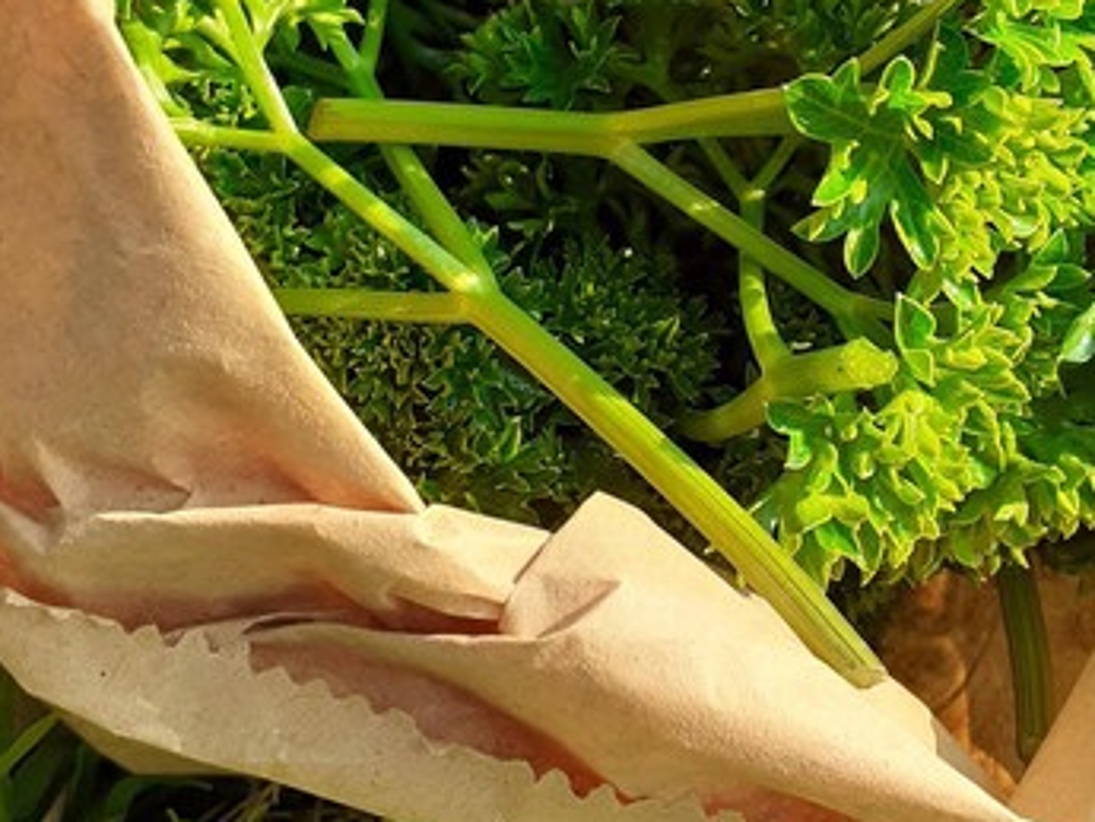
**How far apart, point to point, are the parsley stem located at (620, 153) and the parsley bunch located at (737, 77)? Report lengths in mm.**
Around 30 mm.

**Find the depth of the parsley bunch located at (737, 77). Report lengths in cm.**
Around 44.4 cm.

